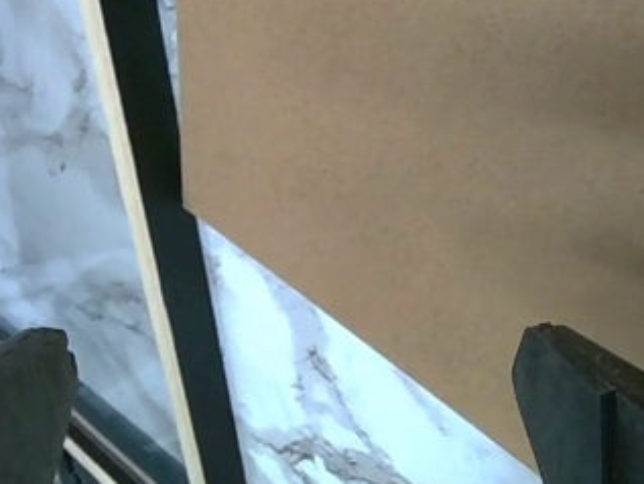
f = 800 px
Question: Please report the distance between the lens and the backing board at pixel (586,49). In centimeters, please. Just the number.
Answer: 15.4

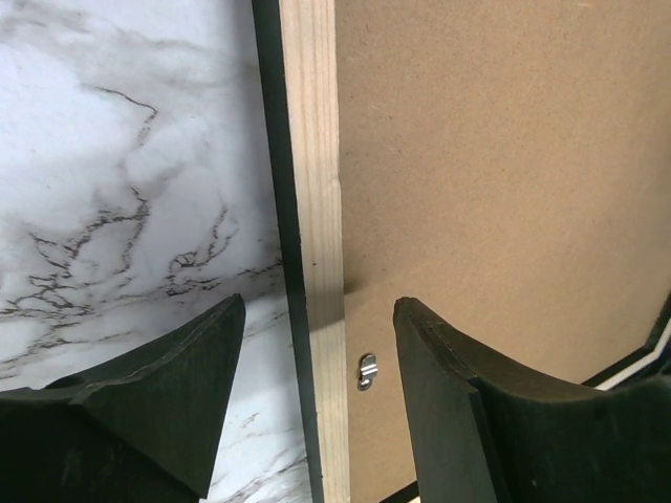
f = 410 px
Question: Please report the distance between the lens and the board at pixel (503,157). In centimeters, please. Just the number.
Answer: 17.9

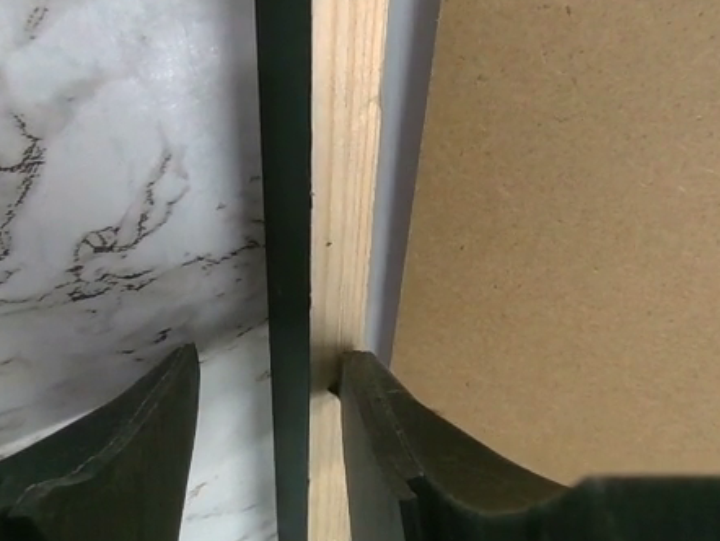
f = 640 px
Question: Please report the distance between the lens and the board at pixel (606,165). In centimeters, please. Just the number.
Answer: 16.6

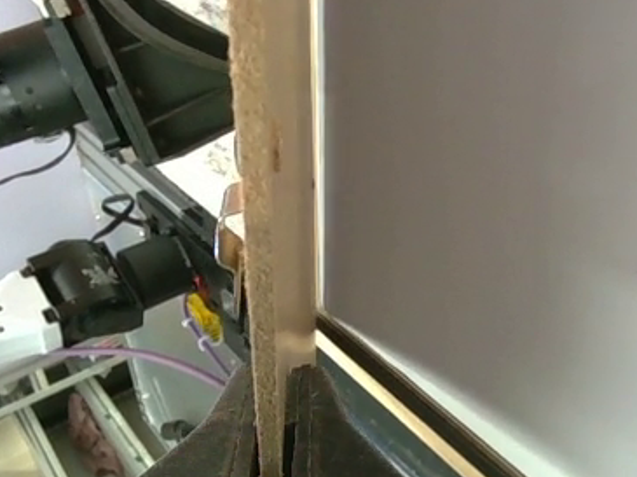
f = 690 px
Question: Please report the distance between the lens and the white sheet at pixel (590,126). In centimeters, please. Just the number.
Answer: 26.3

